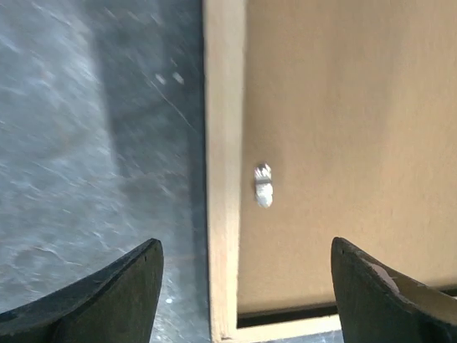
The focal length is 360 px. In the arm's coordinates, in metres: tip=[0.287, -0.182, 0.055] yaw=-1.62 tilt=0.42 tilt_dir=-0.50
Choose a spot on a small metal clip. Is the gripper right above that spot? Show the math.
Small metal clip: pixel (263, 171)
Spot straight below the gripper: (231, 204)
Offset right in the image ≈ 0.017 m
Offset up in the image ≈ 0.013 m
Image right, in the arm's axes = (cos(yaw), sin(yaw)) = (cos(-1.62), sin(-1.62)) = (-0.049, -0.999)
Image up, in the arm's axes = (-sin(yaw), cos(yaw)) = (0.999, -0.049)
Move = offset right × image right + offset up × image up = 0.017 × (-0.049, -0.999) + 0.013 × (0.999, -0.049) = (0.012, -0.018) m
New position = tip + move = (0.287, -0.182) + (0.012, -0.018) = (0.299, -0.200) m
Length of the move = √(0.012² + (-0.018)²) = 0.022 m
Lined up (within 0.02 m)? 0.022 ≥ 0.02, so no
